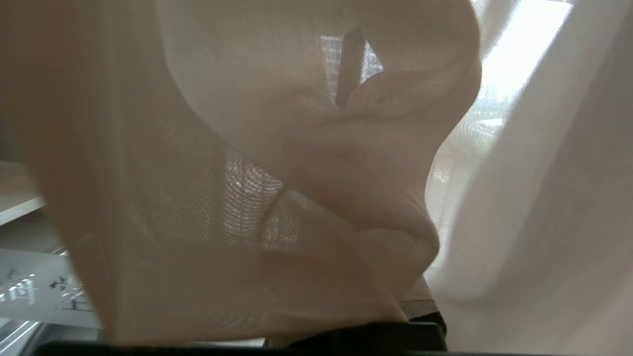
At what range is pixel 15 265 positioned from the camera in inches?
11.01

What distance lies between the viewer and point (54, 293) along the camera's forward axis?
282mm

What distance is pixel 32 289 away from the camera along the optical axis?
0.920 ft
